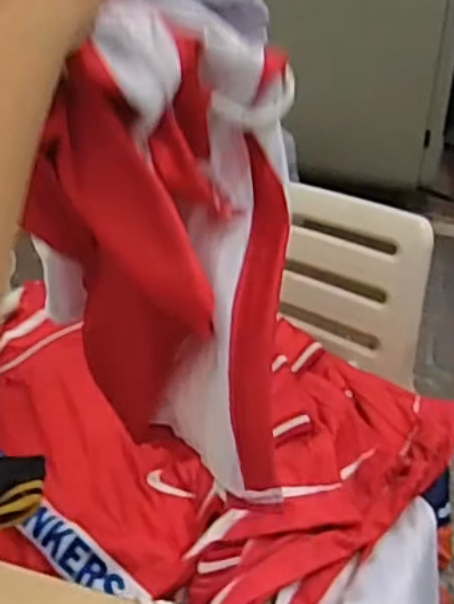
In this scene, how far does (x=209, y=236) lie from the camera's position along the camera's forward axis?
0.47 meters

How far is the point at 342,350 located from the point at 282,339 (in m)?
0.07

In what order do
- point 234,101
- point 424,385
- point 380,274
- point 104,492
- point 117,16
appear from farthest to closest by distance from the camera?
point 424,385
point 380,274
point 104,492
point 234,101
point 117,16

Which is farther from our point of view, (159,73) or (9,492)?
(9,492)

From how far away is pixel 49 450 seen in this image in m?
0.76

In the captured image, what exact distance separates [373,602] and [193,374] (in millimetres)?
219

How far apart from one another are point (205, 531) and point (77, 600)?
191 mm

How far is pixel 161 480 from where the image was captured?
0.73 m

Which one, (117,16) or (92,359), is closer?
(117,16)

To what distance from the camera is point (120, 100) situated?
39.3cm

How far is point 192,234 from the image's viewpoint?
47.8cm

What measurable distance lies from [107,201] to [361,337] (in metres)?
0.45

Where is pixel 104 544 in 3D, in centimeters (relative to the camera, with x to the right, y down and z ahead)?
(-11.0, 21.3, 68.2)

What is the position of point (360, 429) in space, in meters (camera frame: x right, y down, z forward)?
(0.122, 0.116, 0.731)

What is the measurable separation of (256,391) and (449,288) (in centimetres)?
184.3

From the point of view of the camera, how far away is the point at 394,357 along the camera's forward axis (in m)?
0.80

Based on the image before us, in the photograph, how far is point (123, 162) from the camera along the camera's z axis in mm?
417

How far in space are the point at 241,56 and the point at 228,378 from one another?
0.20 meters

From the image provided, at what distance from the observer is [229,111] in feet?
1.45

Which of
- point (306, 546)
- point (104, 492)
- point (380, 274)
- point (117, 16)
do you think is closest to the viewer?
point (117, 16)

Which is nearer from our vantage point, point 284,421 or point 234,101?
point 234,101

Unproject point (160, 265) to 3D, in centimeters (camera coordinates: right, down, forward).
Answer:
(-3.9, -2.2, 43.7)

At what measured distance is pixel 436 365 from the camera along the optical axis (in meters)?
1.94
